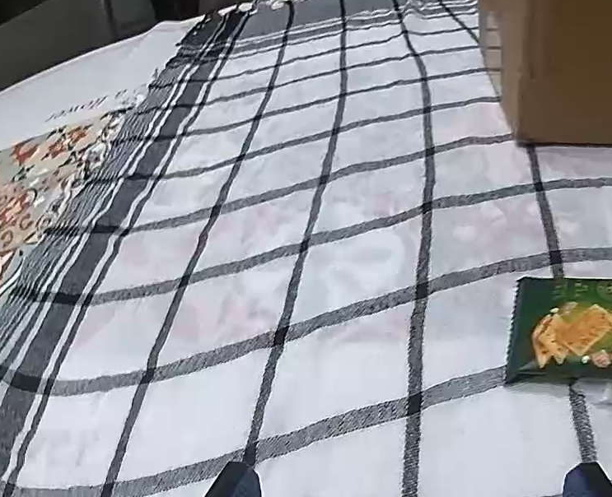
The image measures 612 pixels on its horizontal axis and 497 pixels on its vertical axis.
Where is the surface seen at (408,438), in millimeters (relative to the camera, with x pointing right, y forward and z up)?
(34, 159, -64)

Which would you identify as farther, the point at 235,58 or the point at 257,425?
the point at 235,58

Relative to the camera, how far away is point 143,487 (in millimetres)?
169

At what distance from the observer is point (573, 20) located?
20.8 centimetres

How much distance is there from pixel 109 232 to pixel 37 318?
69mm

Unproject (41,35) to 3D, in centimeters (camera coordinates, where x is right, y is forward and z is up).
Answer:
(-48.0, 75.5, 38.9)

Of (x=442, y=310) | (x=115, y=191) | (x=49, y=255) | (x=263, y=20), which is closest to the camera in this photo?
(x=442, y=310)

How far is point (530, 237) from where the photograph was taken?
215 millimetres

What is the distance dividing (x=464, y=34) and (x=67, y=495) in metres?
0.455

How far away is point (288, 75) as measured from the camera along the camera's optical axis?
16.21 inches

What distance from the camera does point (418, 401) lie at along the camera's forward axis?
0.169m

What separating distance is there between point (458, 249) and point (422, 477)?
10.7 cm

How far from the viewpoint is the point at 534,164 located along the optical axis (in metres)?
0.256

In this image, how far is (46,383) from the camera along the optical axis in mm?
222

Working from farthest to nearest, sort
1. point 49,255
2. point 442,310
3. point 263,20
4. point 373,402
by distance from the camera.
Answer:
point 263,20, point 49,255, point 442,310, point 373,402

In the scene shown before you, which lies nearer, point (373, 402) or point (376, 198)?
point (373, 402)

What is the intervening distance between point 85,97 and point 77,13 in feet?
1.052

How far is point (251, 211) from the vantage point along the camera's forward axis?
0.905 ft

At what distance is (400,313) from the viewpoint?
7.87 inches

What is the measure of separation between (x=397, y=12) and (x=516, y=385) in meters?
0.459

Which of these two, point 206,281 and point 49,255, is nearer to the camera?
point 206,281

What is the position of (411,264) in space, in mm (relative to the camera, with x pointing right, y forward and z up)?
(46, 218, -7)

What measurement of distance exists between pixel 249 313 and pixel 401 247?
0.074 m
